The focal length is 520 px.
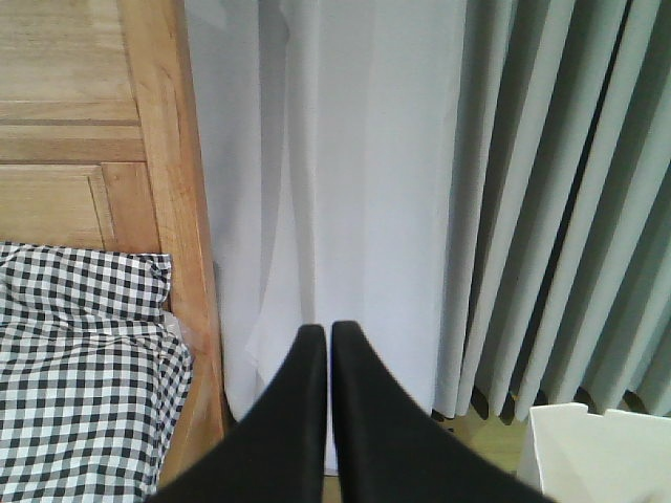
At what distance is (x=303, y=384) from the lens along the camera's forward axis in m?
0.09

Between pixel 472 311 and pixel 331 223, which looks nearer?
pixel 331 223

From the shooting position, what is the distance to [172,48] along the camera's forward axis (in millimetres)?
651

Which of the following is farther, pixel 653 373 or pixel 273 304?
pixel 653 373

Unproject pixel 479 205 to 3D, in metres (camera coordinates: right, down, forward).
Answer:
(0.285, -0.042, 0.956)

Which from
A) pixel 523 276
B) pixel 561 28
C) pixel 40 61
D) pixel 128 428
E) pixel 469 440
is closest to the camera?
pixel 128 428

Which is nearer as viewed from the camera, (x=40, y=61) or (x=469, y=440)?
(x=40, y=61)

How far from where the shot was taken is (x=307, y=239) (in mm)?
840

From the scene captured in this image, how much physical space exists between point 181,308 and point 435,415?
2.410 feet

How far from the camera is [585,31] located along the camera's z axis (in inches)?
33.53

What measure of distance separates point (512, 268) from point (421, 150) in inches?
16.32

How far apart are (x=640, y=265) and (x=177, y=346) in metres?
0.94

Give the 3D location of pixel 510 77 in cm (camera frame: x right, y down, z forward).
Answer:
(31.9, -26.1, 89.9)

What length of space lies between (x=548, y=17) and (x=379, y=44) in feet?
0.90

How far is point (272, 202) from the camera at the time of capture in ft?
2.89

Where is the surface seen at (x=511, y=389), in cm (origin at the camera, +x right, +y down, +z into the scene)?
(44.6, 38.3, 125.1)

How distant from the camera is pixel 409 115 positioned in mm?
805

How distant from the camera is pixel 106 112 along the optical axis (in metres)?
0.69

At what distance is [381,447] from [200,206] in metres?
0.73

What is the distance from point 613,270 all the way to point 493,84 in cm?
49.1

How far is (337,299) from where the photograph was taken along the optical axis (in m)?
0.90

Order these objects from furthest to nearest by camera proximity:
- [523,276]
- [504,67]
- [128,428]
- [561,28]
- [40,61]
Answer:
1. [523,276]
2. [504,67]
3. [561,28]
4. [40,61]
5. [128,428]

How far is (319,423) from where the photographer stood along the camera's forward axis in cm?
7.9
